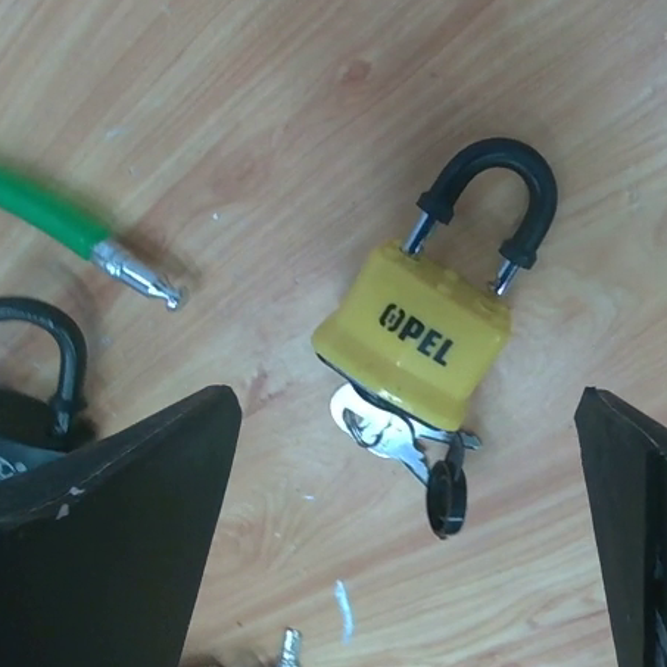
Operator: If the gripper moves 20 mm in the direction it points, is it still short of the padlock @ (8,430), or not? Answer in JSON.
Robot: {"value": true}
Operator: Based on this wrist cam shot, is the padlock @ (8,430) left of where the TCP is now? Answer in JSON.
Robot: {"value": true}
